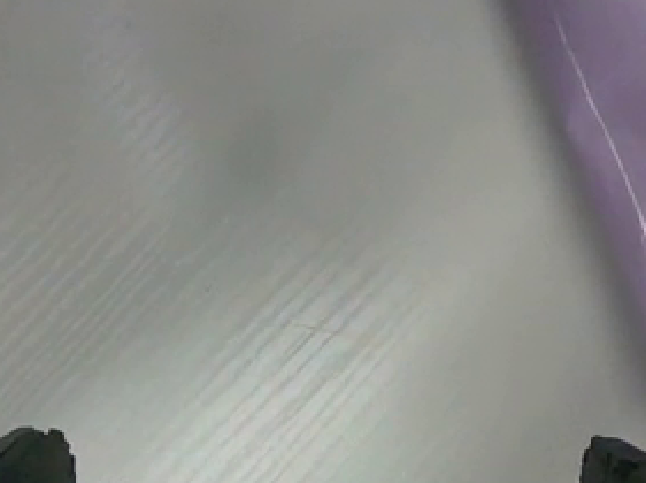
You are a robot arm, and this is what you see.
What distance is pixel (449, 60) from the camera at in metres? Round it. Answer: Approximately 0.22 metres
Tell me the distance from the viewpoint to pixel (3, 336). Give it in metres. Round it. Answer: Approximately 0.20 metres
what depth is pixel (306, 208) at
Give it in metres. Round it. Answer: Approximately 0.22 metres
